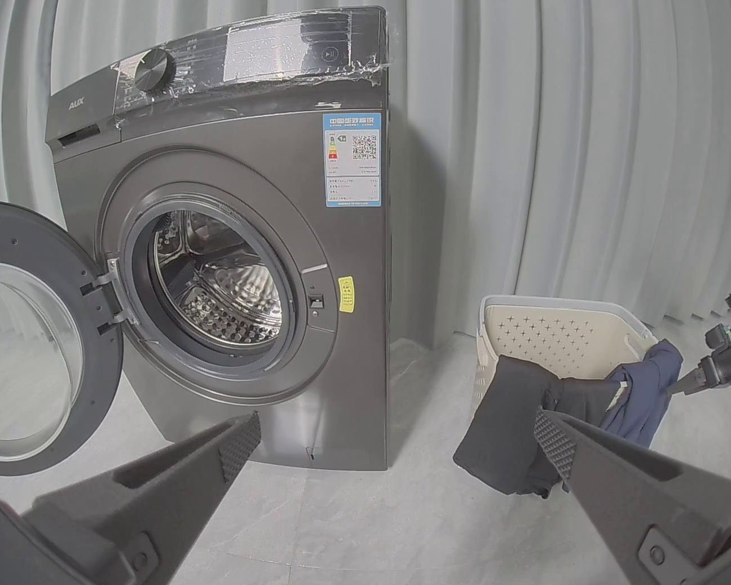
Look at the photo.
**distance from pixel x=488, y=374 to pixel x=236, y=325?
A. 548 mm B. 326 mm**
A.

**Which of these two is further from the camera: pixel x=488, y=374, pixel x=467, y=56?
A. pixel x=488, y=374 B. pixel x=467, y=56**
B.

**Which is farther out, pixel x=166, y=347 or pixel x=236, y=325?
A. pixel x=236, y=325 B. pixel x=166, y=347**
A.

**What's the depth to pixel x=433, y=58?
A. 238 mm B. 1022 mm C. 387 mm D. 629 mm**
D.

**Distance of pixel x=519, y=149 from the lens?
A. 320 mm B. 702 mm**
B.

